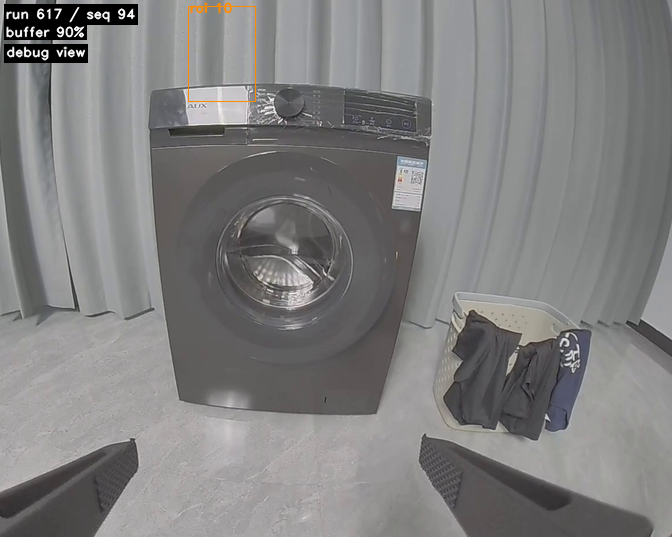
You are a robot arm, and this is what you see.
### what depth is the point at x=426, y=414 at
Approx. 0.87 m

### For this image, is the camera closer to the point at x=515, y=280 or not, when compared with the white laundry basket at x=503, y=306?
No

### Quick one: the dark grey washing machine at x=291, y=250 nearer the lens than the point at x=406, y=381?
Yes

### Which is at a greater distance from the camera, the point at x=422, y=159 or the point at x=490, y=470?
The point at x=422, y=159

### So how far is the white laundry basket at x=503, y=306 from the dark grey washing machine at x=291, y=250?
Approx. 0.73 m

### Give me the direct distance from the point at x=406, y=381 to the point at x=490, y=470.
Approx. 1.05 m

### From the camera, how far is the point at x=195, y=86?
Approx. 0.52 m

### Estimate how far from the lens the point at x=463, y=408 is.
Approx. 0.71 m

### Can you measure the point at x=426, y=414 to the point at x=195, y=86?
Approx. 1.05 m

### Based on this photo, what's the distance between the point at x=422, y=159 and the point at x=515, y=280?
Approx. 1.16 m

